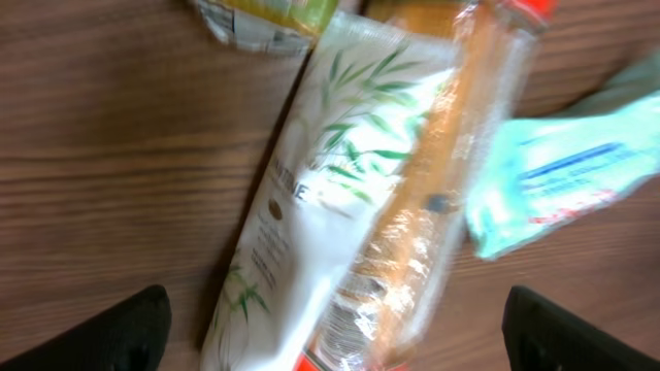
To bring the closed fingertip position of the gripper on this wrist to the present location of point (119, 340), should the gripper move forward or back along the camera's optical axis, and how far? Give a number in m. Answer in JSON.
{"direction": "back", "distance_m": 0.019}

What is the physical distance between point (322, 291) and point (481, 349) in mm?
180

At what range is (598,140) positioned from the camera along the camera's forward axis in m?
0.169

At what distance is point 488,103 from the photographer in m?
0.133

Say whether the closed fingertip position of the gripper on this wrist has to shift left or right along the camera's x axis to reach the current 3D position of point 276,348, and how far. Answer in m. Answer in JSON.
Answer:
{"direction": "left", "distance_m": 0.024}

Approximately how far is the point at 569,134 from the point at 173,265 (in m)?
0.219

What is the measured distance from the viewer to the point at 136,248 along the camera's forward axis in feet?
0.576

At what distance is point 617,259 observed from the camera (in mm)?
248

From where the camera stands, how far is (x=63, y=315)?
18.1 centimetres

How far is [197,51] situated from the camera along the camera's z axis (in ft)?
0.489

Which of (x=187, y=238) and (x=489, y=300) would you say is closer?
(x=187, y=238)

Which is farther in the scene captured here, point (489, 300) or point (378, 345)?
point (489, 300)

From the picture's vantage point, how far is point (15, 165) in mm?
151

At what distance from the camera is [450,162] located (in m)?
0.136

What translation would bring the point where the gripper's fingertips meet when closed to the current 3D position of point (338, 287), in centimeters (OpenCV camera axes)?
(0.4, 1.1, 5.4)

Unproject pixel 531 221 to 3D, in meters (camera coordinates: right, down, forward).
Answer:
(0.111, 0.019, 0.185)

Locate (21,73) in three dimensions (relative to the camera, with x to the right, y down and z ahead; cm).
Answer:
(-13.1, -4.8, 14.0)

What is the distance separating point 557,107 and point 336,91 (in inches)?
5.80

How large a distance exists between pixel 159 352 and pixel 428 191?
0.108m

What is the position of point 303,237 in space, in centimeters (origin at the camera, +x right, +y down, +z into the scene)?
(-1.1, 2.1, 13.7)

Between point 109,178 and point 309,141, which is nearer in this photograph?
point 309,141

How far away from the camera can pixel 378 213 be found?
13.7 centimetres

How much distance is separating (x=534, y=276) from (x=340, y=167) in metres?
0.196

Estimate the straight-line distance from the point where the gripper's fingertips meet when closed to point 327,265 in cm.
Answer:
4.6

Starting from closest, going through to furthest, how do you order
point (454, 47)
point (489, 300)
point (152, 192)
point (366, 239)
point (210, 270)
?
point (454, 47)
point (366, 239)
point (152, 192)
point (210, 270)
point (489, 300)

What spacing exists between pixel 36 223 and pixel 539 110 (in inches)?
10.75

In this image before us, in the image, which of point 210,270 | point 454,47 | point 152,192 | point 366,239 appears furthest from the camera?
point 210,270
